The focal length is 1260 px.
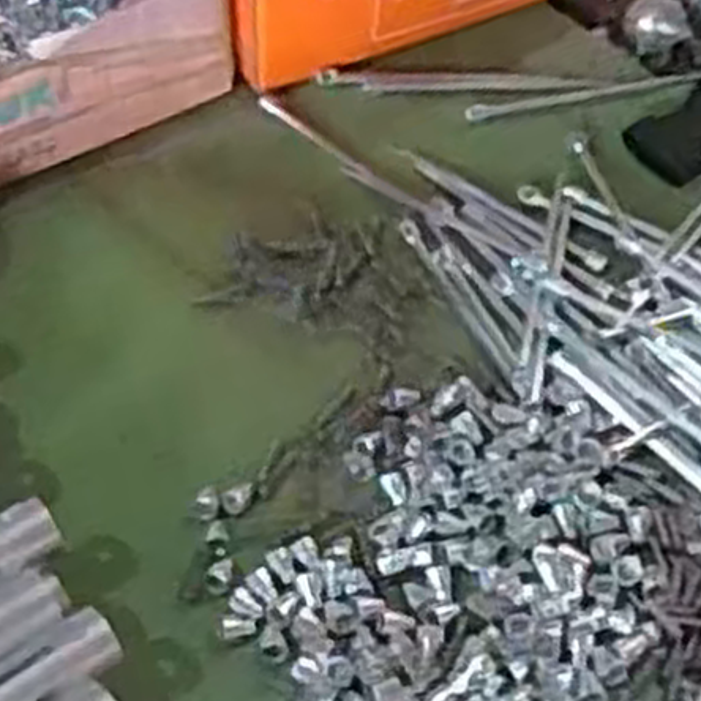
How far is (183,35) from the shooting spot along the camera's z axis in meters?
0.449

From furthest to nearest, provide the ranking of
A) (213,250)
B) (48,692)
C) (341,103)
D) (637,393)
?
(341,103) > (213,250) > (637,393) > (48,692)

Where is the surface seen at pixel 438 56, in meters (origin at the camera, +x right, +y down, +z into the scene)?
(0.033, -0.111, 0.490)

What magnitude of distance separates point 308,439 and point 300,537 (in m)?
0.035

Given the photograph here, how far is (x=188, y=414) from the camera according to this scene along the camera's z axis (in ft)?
1.252

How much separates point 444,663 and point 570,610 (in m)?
0.037

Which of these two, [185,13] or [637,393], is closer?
[637,393]

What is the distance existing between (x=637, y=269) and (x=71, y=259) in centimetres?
18.4

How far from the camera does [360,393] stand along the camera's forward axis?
1.259 ft

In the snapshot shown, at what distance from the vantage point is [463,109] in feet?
1.531

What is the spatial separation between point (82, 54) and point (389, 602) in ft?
0.706

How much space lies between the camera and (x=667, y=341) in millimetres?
388

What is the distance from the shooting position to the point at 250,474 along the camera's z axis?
1.196 ft

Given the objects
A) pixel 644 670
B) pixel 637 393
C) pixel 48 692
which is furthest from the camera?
pixel 637 393

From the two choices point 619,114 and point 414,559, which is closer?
point 414,559

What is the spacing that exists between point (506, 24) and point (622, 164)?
0.296ft

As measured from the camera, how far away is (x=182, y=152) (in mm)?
455

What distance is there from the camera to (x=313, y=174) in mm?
444

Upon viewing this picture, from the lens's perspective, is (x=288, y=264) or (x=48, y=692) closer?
(x=48, y=692)

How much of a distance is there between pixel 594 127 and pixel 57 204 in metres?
0.190

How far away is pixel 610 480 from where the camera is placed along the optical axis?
36.1cm

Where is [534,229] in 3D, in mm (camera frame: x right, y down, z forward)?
(60, -40, 428)

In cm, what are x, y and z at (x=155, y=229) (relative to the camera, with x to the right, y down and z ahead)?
(-6.6, -4.1, 42.8)
